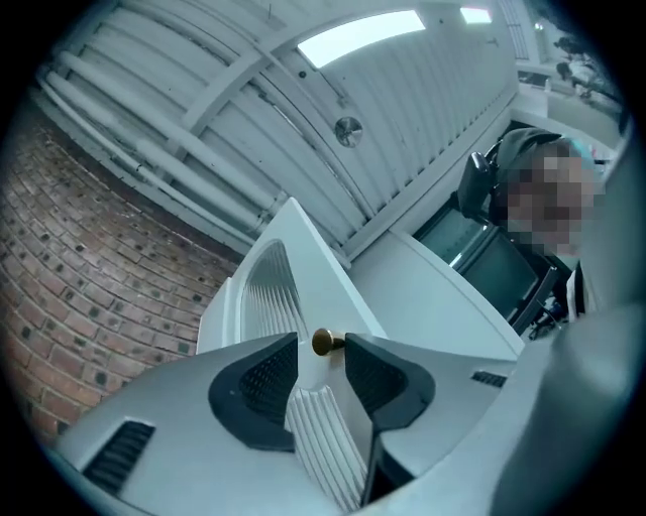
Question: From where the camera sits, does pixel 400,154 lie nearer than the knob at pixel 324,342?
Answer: no

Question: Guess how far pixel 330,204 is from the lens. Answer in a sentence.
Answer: Pixel 330,204 sits 1.50 m from the camera.

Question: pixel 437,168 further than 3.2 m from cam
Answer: no

